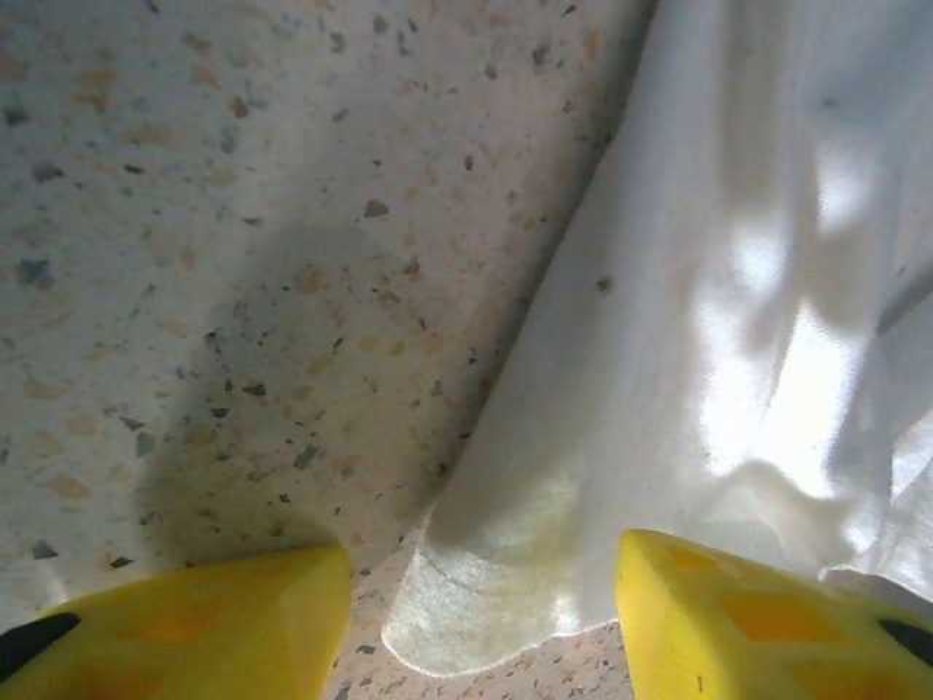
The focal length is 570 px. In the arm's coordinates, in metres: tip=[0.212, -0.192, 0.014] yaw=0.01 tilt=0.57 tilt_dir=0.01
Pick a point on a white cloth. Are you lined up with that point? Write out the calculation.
White cloth: at (697, 387)
Where the gripper would land: (474, 557)
Offset right in the image ≈ 0.056 m
Offset up in the image ≈ 0.012 m
Image right, in the arm's axes = (cos(yaw), sin(yaw)) = (cos(0.01), sin(0.01)) = (1.000, 0.010)
Image up, in the arm's axes = (-sin(yaw), cos(yaw)) = (-0.010, 1.000)
Move = offset right * image right + offset up * image up = 0.056 * (1.000, 0.010) + 0.012 * (-0.010, 1.000) = (0.056, 0.013) m
Target = tip + move = (0.212, -0.192) + (0.056, 0.013) = (0.268, -0.179) m
Length of the move = sqrt(0.056^2 + 0.013^2) = 0.057 m
Lined up (within 0.02 m)? 0.057 >= 0.02, so no
